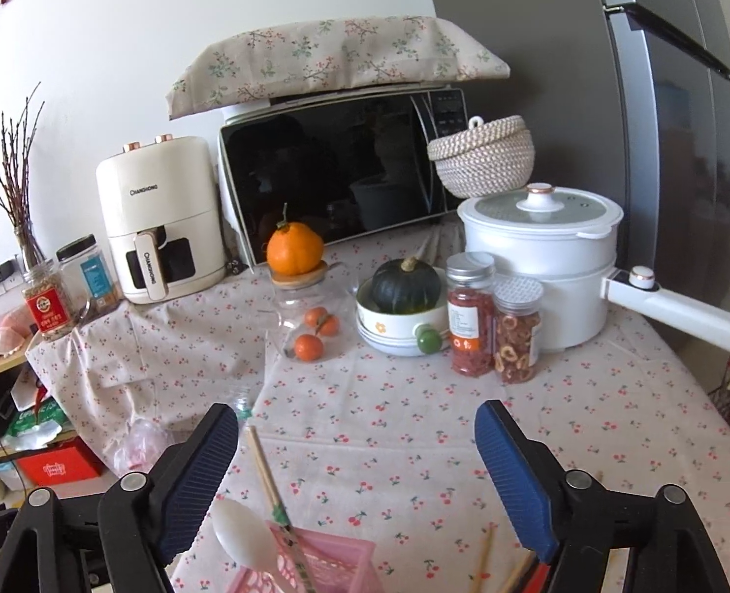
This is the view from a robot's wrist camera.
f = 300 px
**Tell me how far it is between the spot at pixel x=132, y=420 and the spot at pixel x=282, y=131. Use inches.**
The actual distance between the spot at pixel x=132, y=420 and the spot at pixel x=282, y=131 is close to 24.7 inches.

**Are the camera and the spot at pixel x=229, y=31 more than 18 inches apart?**
yes

**If you stretched a string from the spot at pixel x=229, y=31 straight to the spot at pixel x=472, y=41, how long would it be, in inches?**
The estimated distance from the spot at pixel x=472, y=41 to the spot at pixel x=229, y=31 is 23.2 inches.

**For this image, determine the depth of the spot at pixel x=472, y=41. Use inches.**
The spot at pixel x=472, y=41 sits 21.4 inches from the camera.

**Find the depth of the spot at pixel x=559, y=66. Use inches.**
As far as I can tell, the spot at pixel x=559, y=66 is 21.5 inches from the camera.

**Need the farther of the spot at pixel x=538, y=180 and the spot at pixel x=282, y=131 from the camera.**
Between the spot at pixel x=538, y=180 and the spot at pixel x=282, y=131, the greater distance from the camera belongs to the spot at pixel x=538, y=180.

**Distance from camera to the spot at pixel x=132, y=420: does it exceed 15 inches?**
yes

**The spot at pixel x=478, y=146: less than 9 inches from camera?**
no

